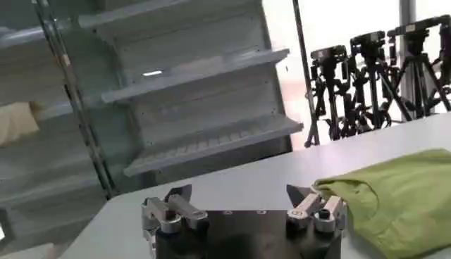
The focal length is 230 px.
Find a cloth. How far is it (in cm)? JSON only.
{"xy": [17, 122], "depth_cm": 101.9}
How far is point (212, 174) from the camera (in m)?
0.641
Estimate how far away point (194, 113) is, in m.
1.429
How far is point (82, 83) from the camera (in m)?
0.967
